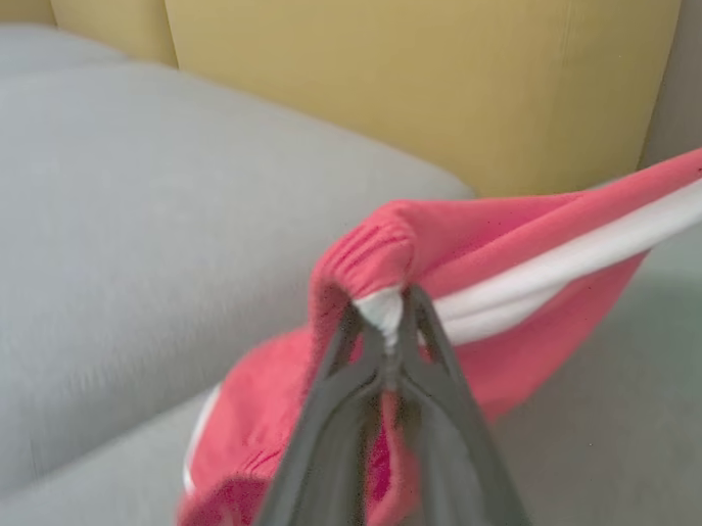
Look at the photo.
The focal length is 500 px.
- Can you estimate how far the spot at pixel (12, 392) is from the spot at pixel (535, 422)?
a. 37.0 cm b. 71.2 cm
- a. 37.0 cm
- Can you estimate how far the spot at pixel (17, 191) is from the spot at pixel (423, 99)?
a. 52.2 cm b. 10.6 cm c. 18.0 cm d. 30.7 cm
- a. 52.2 cm
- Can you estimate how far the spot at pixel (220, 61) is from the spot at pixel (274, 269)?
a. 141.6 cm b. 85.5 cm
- b. 85.5 cm
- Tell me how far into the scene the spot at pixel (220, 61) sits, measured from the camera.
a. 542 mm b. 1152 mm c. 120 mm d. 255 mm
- b. 1152 mm
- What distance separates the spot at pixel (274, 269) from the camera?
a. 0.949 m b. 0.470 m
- b. 0.470 m
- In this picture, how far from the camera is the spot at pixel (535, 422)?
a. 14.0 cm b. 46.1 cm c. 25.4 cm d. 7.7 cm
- c. 25.4 cm
